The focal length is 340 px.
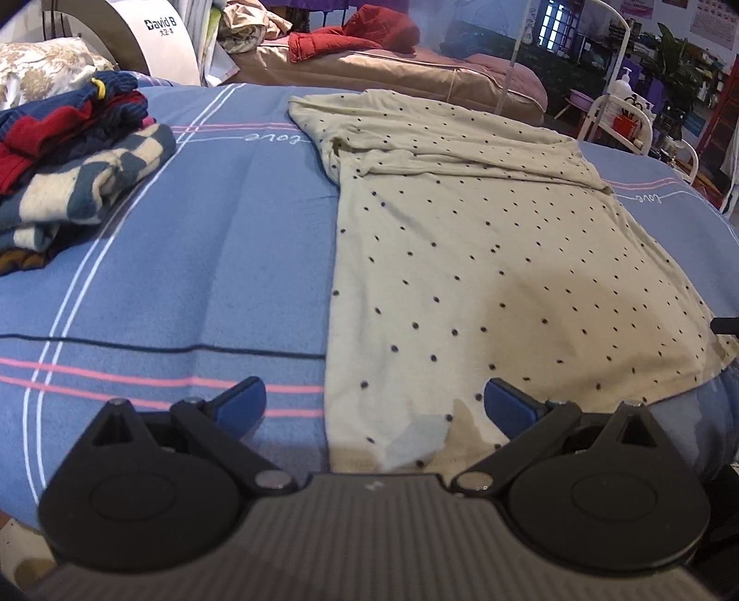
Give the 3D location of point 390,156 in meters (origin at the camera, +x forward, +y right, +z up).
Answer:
(0.338, 0.020, 0.147)

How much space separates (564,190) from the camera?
0.38 metres

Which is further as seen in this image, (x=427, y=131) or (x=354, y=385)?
(x=427, y=131)

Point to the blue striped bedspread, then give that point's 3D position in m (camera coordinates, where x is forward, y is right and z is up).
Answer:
(185, 258), at (0.209, -0.129, 0.026)

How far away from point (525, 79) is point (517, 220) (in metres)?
1.21

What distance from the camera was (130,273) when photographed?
7.48 inches

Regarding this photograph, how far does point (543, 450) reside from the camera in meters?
0.06

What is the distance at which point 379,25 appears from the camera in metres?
1.01

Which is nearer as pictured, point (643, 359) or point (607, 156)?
point (643, 359)

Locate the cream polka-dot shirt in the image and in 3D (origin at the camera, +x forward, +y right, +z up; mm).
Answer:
(461, 258), at (253, 68, 29)

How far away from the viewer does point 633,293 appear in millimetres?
262

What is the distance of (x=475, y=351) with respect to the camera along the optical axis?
0.653 feet

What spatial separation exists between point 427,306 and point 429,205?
0.12m

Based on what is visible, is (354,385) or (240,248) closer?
(354,385)

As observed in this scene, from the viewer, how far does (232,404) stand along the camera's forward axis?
0.10 m

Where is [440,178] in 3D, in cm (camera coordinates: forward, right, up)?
(33.6, 7.1, 12.3)

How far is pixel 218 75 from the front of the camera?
0.89m

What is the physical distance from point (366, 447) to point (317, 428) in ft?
0.08

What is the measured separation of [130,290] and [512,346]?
0.822 ft
